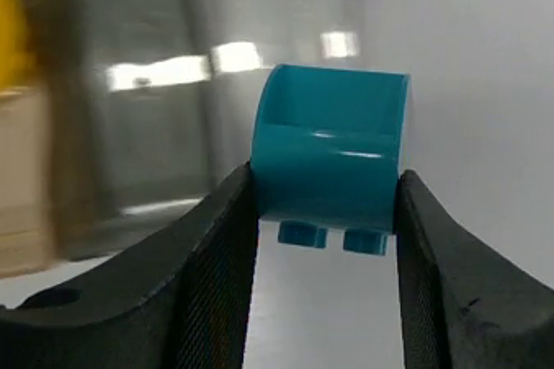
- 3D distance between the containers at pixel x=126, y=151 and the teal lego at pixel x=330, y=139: 26.2 centimeters
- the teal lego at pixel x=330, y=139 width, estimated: 3.2 centimeters
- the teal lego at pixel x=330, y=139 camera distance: 13.7 centimeters
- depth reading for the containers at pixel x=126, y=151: 36.7 centimeters
